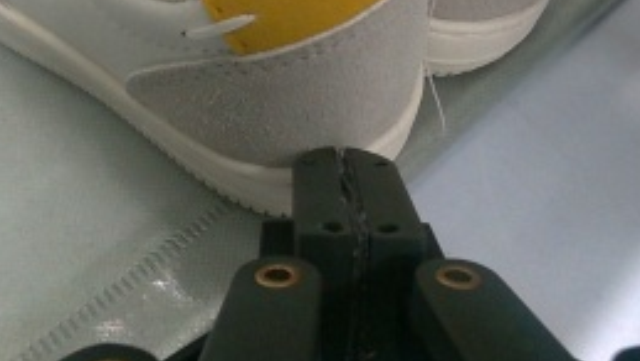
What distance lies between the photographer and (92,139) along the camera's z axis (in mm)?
137

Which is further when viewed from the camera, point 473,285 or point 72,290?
point 72,290

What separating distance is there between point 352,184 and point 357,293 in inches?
0.85

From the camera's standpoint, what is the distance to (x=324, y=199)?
0.288ft

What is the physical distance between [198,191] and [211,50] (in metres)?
0.048

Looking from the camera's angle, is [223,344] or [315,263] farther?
[315,263]

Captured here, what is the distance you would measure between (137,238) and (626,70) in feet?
0.509

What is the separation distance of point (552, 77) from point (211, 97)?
0.367 ft

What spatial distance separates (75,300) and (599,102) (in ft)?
0.512

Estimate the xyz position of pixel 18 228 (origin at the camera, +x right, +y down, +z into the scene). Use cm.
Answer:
(-7.2, 1.2, 12.5)

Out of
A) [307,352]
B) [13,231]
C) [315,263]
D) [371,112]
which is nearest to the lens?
[307,352]

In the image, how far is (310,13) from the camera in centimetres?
9.2

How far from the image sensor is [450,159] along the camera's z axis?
0.150 m

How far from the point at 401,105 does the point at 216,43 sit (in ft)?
0.126

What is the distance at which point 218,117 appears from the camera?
109 millimetres

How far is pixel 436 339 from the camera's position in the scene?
6.6 centimetres

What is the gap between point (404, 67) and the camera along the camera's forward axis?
10.1 cm

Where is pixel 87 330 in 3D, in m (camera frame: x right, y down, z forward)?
(-0.052, 0.033, 0.117)

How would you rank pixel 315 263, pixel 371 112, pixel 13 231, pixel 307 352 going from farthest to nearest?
pixel 13 231 > pixel 371 112 > pixel 315 263 > pixel 307 352

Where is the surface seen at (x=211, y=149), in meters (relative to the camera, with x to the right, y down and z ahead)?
(-0.022, -0.006, 0.109)

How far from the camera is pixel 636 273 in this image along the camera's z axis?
0.464ft

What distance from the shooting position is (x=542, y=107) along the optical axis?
0.531 feet

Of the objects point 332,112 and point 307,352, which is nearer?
point 307,352
